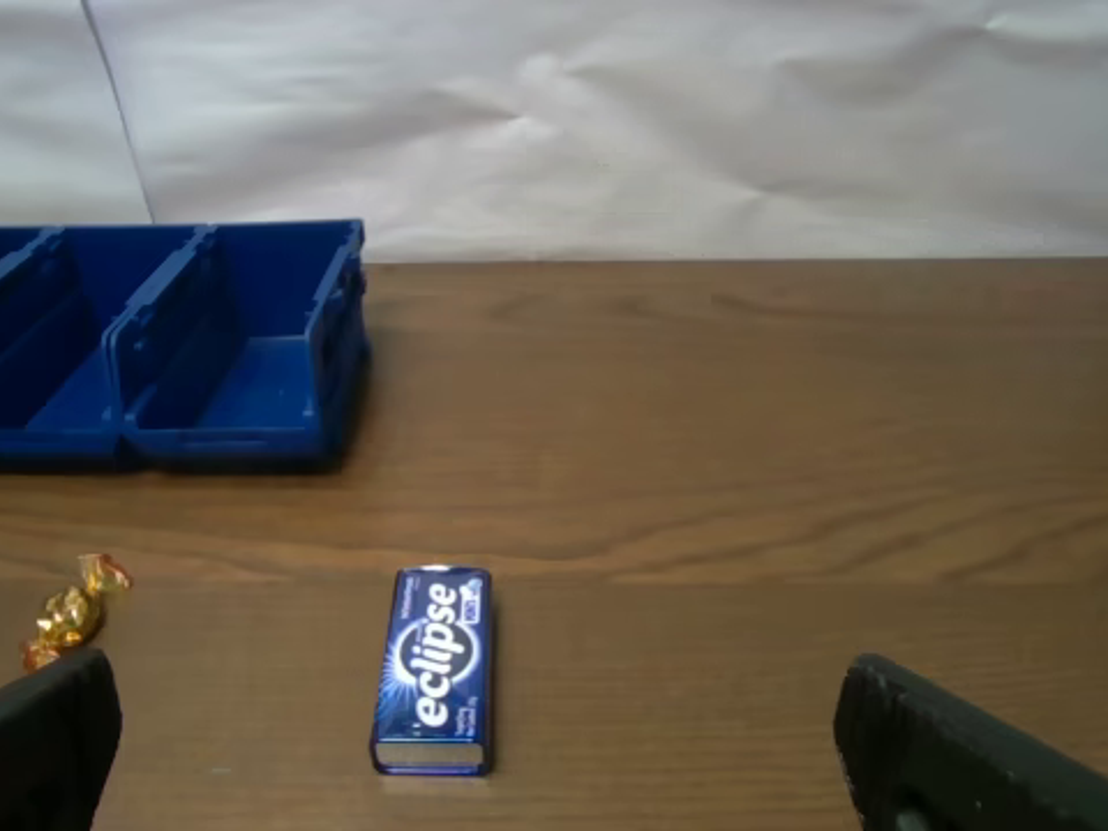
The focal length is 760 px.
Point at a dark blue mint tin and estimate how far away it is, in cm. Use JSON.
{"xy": [430, 728], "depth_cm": 24.9}
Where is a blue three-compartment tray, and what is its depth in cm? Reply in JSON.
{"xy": [153, 345], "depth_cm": 38.7}
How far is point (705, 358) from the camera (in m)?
0.479
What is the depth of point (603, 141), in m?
0.550
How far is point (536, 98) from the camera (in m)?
0.534
